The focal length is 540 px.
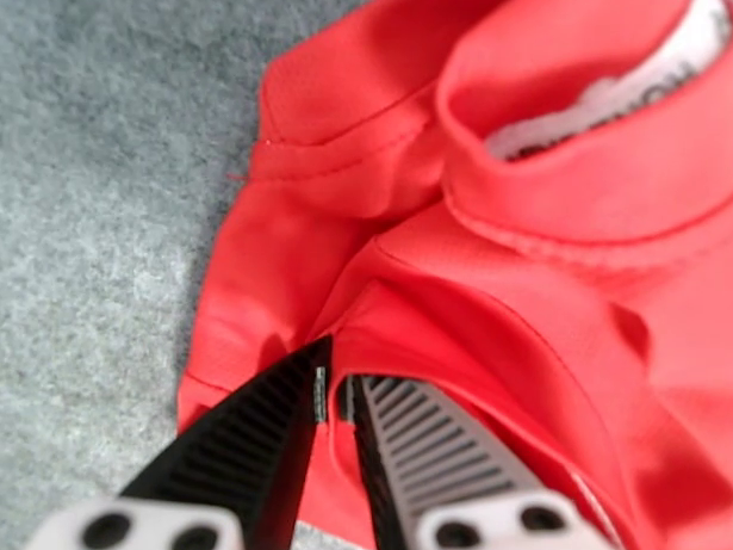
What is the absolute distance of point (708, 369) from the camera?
12.3 cm

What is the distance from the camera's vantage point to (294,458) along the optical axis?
10.3cm

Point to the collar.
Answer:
[600, 105]

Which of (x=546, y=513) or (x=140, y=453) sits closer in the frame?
(x=546, y=513)

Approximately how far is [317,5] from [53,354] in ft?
0.339

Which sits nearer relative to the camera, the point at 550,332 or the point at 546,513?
the point at 546,513

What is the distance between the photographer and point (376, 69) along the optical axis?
10.3cm

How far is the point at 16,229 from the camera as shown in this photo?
12.0cm

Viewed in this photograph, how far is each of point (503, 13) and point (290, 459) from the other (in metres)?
0.087

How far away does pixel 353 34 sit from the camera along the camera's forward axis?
0.102 metres

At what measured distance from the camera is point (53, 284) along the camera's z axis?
4.95 inches

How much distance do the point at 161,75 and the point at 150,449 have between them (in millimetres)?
95

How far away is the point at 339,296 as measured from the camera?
0.405ft

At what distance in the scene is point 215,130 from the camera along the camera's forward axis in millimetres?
113

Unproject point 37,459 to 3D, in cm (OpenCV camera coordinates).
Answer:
(-8.9, 5.0, 14.6)

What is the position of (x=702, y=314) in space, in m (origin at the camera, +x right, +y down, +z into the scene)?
(0.071, 0.008, 0.117)

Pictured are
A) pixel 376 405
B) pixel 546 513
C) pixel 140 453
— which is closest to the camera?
pixel 546 513

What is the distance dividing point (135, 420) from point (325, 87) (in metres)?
0.098
